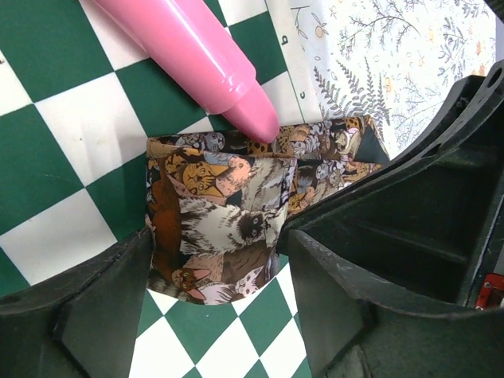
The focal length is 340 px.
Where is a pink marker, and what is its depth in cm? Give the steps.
Location: (173, 27)
Opposite edges: (175, 79), (224, 29)
Apparent size = sqrt((224 - 175)^2 + (79 - 29)^2) = 70 px
Real size ≈ 3.0 cm
Distance = focal length * real size / apparent size = 340 * 3.0 / 70 = 14.6 cm
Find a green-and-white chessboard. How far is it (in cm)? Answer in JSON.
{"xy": [29, 99], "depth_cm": 12.8}
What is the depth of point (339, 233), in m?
0.156
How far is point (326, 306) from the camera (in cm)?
9.7
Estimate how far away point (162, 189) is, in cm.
13.0
